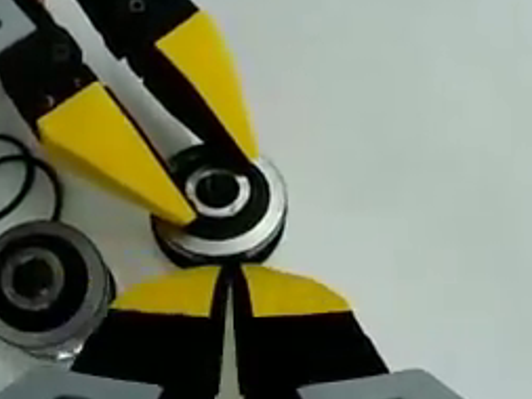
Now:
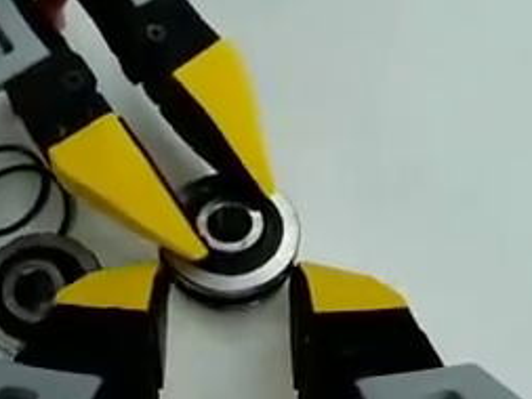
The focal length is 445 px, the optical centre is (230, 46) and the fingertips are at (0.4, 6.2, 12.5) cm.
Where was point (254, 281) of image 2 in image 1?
[242, 245]
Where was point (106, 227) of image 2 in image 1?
[96, 210]
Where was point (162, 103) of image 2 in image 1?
[146, 76]
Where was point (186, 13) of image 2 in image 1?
out of view
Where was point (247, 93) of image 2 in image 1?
[227, 62]
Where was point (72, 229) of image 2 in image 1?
[64, 214]
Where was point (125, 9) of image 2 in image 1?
out of view
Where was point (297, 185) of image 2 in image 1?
[280, 150]
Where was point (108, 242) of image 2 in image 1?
[98, 224]
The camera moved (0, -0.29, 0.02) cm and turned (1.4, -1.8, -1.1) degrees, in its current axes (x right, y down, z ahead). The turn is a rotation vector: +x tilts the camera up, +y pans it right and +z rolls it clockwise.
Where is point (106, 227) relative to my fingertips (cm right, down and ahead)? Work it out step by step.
Match in image 1: (96, 210)
Lens distortion: too large to triangulate
Depth by eye ≈ 14.1 cm
Right of the camera ≈ -4.3 cm
Down from the camera ≈ 6.3 cm
Offset = (right, down, depth) - fingertips = (-4.3, 6.3, 14.1) - (0.4, 6.2, 12.5) = (-4.7, 0.1, 1.6) cm
Is that point where the fingertips would close? no
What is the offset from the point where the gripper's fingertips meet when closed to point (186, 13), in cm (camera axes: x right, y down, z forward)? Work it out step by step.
Match in image 1: out of view, so can't triangulate
Depth by eye ≈ 13.5 cm
Right of the camera = (x - centre x) × depth / focal length = (186 - 230) × 13.5 / 445 = -1.3 cm
Down from the camera = (y - centre y) × depth / focal length = (13 - 46) × 13.5 / 445 = -1.0 cm
Offset = (right, down, depth) - fingertips = (-1.3, -1.0, 13.5) - (0.4, 6.2, 12.5) = (-1.7, -7.2, 1.0) cm
Is that point where the fingertips would close? no
